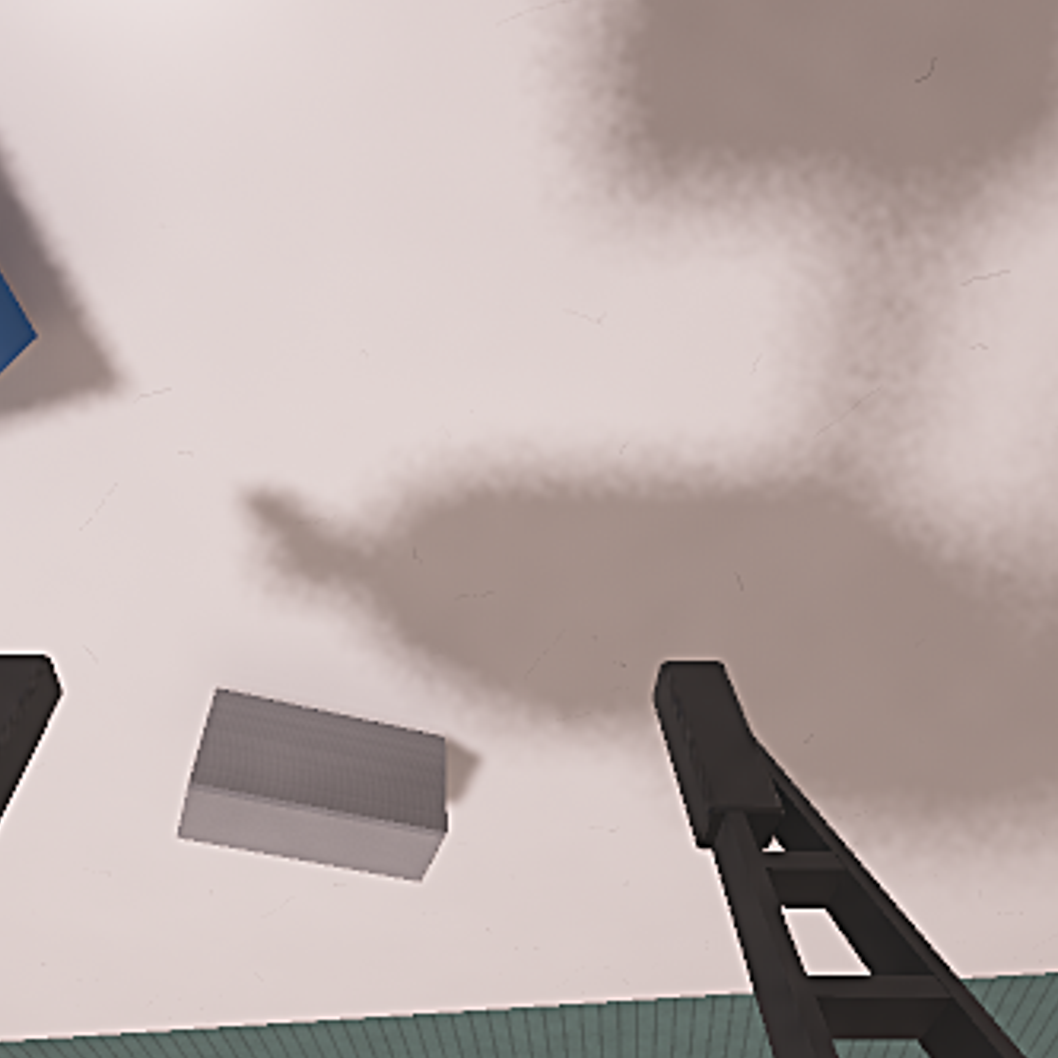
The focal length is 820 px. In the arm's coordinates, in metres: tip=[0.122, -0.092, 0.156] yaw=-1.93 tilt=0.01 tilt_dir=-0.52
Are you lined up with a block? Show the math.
Block: pixel (316, 786)
Where the gripper would land: (379, 445)
Offset right in the picture ≈ -0.016 m
Offset up in the picture ≈ -0.084 m
Picture right, in the arm's axes = (cos(yaw), sin(yaw)) = (cos(-1.93), sin(-1.93)) = (-0.352, -0.936)
Picture up, in the arm's axes = (-sin(yaw), cos(yaw)) = (0.936, -0.352)
Move = offset right × picture right + offset up × picture up = -0.016 × (-0.352, -0.936) + (-0.084) × (0.936, -0.352) = (-0.073, 0.045) m
Goal = tip + move = (0.122, -0.092) + (-0.073, 0.045) = (0.049, -0.047) m
Length of the move = √((-0.073)² + 0.045²) = 0.086 m
Lined up (within 0.02 m)? 0.086 ≥ 0.02, so no
